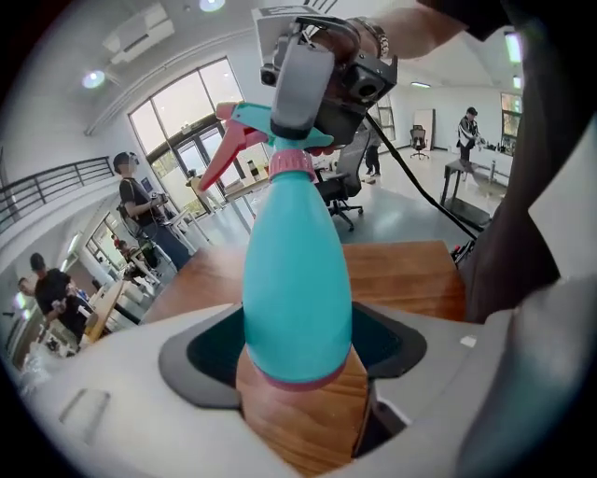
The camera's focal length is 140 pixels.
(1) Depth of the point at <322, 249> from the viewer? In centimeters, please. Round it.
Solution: 9 centimeters.
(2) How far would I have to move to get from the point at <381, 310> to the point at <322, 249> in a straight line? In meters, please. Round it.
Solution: 0.06 meters.
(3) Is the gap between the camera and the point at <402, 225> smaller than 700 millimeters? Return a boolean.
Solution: False
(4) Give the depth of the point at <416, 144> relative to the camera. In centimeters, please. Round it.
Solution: 337 centimeters.
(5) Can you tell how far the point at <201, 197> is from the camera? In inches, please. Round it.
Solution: 148 inches.
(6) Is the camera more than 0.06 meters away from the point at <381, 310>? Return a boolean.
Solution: True
